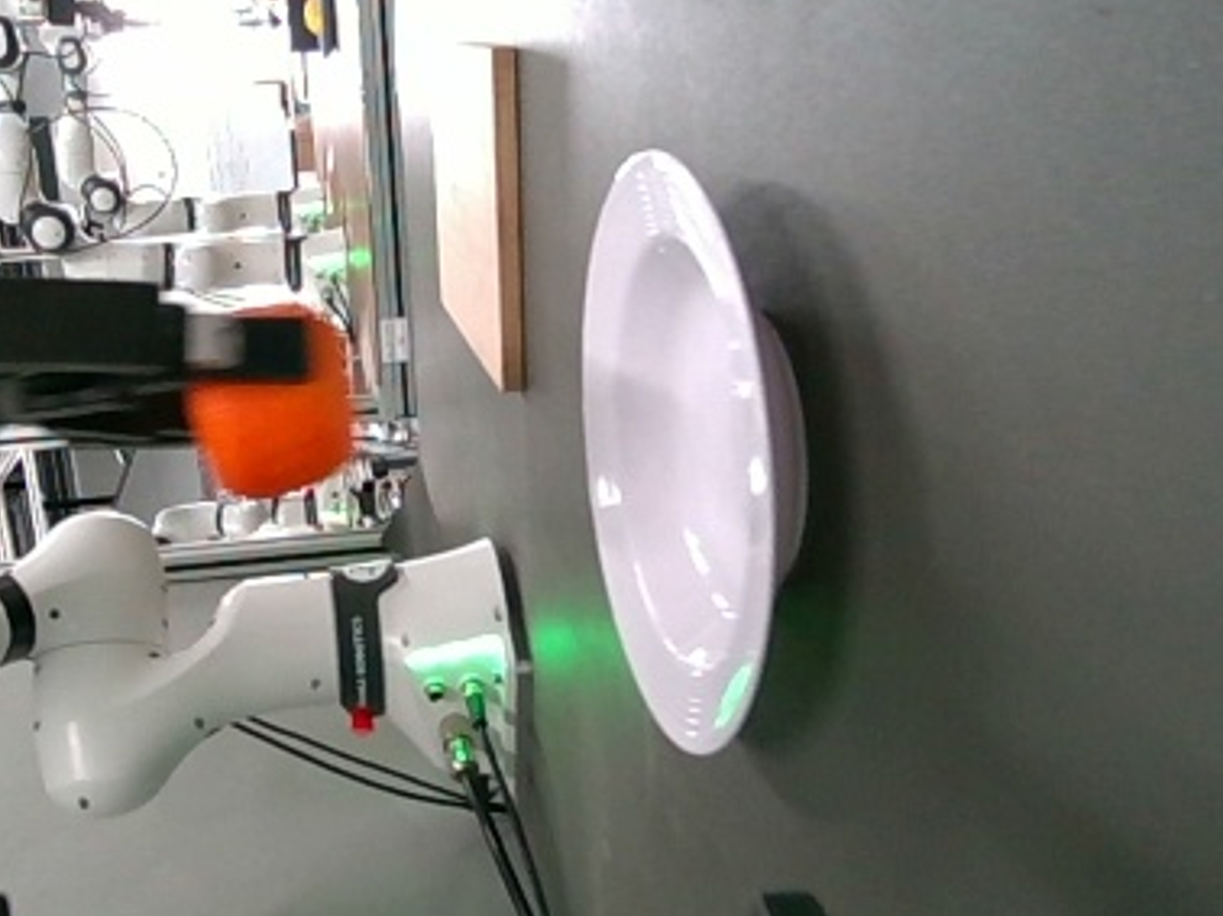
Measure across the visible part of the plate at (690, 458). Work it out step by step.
Physical span ≈ 20.0 cm
Edge pixels: (671, 155), (717, 752)
Span in the image = √((717 - 671)² + (752 - 155)²) = 599 px
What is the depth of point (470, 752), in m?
0.989
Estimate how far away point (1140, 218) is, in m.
0.245
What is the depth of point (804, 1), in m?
0.383
